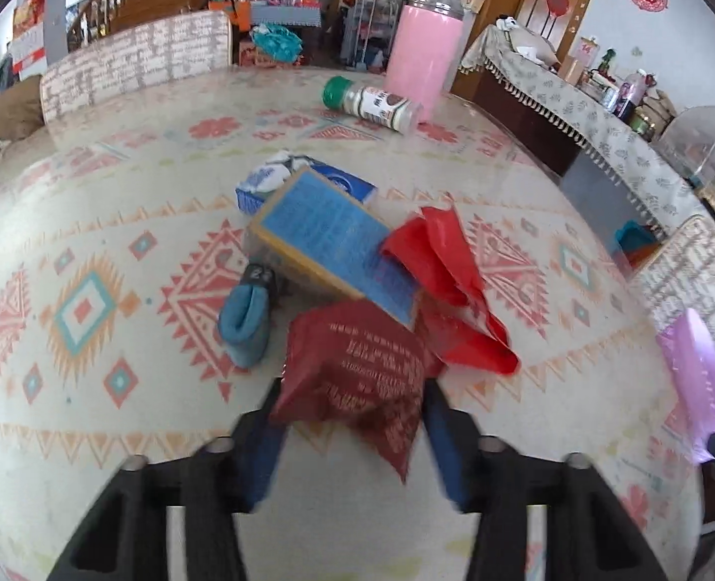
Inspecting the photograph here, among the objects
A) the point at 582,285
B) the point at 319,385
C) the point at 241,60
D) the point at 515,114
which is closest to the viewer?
the point at 319,385

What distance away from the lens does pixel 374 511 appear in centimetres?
10.2

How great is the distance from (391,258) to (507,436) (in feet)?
0.355

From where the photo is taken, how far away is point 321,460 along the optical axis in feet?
0.368

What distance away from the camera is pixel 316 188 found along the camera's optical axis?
141 millimetres

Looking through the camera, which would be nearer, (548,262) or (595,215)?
(548,262)

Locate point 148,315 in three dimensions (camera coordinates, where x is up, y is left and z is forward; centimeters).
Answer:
(-1.2, 11.0, 13.4)

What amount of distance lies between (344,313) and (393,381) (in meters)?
0.030

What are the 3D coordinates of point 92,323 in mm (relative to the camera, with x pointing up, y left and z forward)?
(-16, 147, 123)

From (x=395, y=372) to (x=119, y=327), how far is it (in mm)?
142

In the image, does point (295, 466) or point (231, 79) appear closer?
point (295, 466)

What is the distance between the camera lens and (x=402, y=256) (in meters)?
0.140

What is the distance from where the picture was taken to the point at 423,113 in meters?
0.310

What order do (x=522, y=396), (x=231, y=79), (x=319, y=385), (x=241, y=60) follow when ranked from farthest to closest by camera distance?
(x=241, y=60), (x=231, y=79), (x=522, y=396), (x=319, y=385)

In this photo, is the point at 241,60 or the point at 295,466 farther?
the point at 241,60

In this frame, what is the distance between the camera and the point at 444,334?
0.452 feet

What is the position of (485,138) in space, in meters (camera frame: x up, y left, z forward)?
(0.206, -0.171, 0.351)

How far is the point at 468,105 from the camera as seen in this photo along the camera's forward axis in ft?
1.443

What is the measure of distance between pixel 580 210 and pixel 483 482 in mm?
1824

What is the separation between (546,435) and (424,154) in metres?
0.259

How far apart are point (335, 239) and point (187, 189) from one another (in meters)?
0.140

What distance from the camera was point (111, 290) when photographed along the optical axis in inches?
5.38

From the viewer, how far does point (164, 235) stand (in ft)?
0.544
